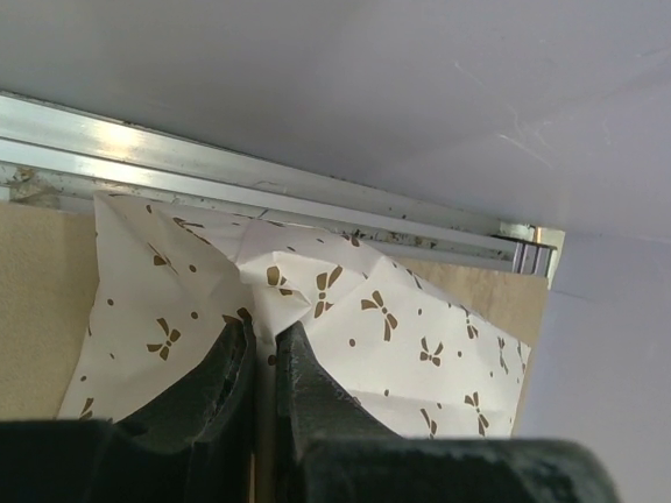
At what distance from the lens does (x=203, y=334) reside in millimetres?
158

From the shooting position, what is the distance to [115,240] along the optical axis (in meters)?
0.178

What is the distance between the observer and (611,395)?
19.30 inches

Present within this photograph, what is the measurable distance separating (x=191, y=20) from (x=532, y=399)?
0.524m

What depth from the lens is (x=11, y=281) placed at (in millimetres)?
186

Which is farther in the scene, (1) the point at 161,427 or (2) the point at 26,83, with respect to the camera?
(2) the point at 26,83

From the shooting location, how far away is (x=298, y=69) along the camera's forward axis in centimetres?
14.3

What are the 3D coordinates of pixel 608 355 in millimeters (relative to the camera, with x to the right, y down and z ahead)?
(258, 99, 495)

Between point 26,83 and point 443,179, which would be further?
point 443,179

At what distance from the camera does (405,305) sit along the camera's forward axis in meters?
0.196

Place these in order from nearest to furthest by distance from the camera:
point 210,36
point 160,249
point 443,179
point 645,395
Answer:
1. point 210,36
2. point 160,249
3. point 443,179
4. point 645,395

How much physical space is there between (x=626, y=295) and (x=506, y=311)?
0.124m

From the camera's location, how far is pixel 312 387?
0.309ft

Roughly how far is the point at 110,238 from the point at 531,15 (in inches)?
5.96

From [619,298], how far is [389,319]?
0.394 metres

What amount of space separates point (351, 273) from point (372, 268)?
13mm

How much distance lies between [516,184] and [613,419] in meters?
0.318

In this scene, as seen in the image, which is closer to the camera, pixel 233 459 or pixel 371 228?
pixel 233 459

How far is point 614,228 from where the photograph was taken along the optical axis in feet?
1.481

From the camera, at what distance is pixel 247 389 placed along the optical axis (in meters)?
0.099

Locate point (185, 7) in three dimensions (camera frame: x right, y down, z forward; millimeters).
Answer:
(-34, -56, 111)

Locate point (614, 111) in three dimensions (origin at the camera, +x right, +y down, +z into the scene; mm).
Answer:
(78, -39, 146)

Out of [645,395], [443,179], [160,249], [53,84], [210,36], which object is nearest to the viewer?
[210,36]
